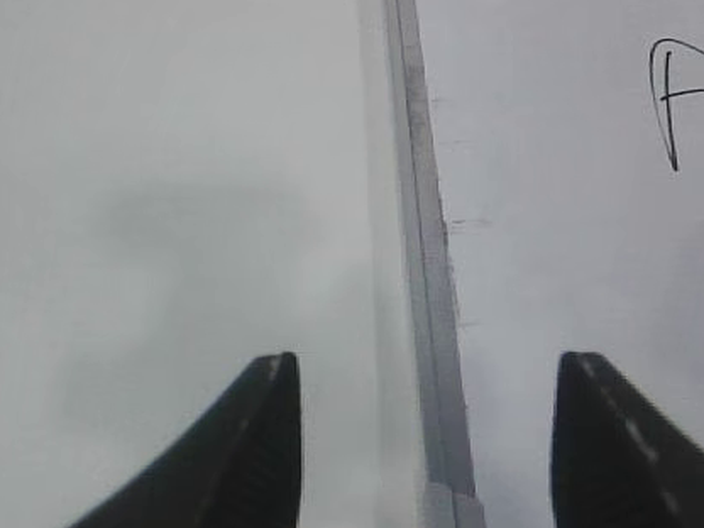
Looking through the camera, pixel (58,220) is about four hundred one millimetres away.
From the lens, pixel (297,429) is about one hundred twenty-three millimetres away.
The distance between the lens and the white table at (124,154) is four hundred twenty-one millimetres.
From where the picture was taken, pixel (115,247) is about three hundred ninety millimetres away.
